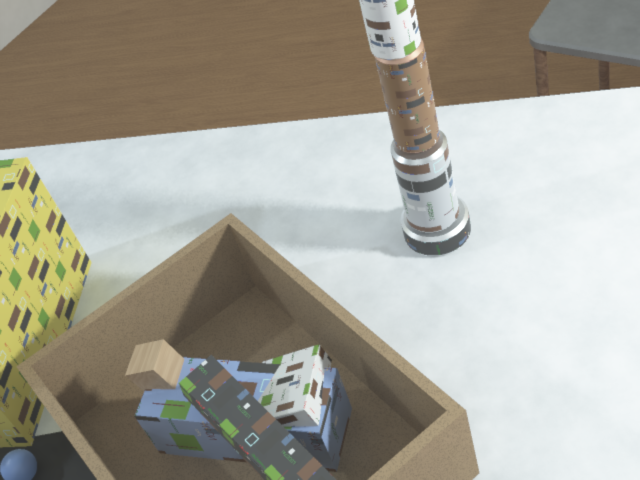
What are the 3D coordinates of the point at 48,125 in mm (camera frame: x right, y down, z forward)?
(-890, -376, 3112)

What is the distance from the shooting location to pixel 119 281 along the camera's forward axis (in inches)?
50.16

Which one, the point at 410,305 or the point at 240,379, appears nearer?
the point at 240,379

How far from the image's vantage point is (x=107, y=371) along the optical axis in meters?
1.120

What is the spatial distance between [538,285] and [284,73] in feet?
6.622

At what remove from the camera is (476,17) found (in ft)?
9.765

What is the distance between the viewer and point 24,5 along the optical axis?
11.626 feet

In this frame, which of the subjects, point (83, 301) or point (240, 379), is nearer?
point (240, 379)

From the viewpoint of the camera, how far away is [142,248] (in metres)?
1.307

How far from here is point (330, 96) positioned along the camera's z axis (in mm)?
2876

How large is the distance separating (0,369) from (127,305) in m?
0.157

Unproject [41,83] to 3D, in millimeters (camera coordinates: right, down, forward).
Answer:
(-966, -543, 3292)

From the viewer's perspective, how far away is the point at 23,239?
1141 millimetres

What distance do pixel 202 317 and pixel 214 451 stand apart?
199 millimetres

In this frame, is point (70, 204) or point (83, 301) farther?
point (70, 204)

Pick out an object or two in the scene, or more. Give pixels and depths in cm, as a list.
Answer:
- cube (155, 366): 100.4 cm
- box (297, 387): 96.9 cm

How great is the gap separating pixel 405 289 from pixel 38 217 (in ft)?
1.519

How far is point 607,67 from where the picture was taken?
8.365 ft
